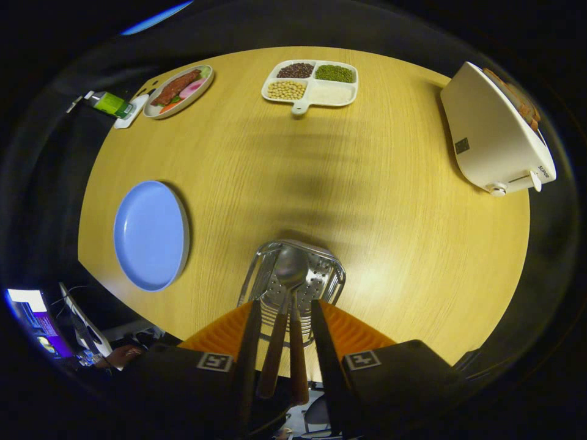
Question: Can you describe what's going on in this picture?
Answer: A gripper reaches over a wooden table toward utensils on a metal rack, with a blue plate, a divided dish of beans, a plate of food and a white toaster around it.

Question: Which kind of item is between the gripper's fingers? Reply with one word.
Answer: Utensils

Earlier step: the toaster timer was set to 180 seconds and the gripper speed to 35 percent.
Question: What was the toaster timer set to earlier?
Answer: 180 seconds

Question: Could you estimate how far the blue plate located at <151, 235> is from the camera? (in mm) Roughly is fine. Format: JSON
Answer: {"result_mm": 289}

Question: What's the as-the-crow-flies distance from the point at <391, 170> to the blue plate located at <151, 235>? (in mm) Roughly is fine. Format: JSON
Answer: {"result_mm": 397}

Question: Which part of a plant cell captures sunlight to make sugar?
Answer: The chloroplast

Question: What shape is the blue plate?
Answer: The blue plate is round.

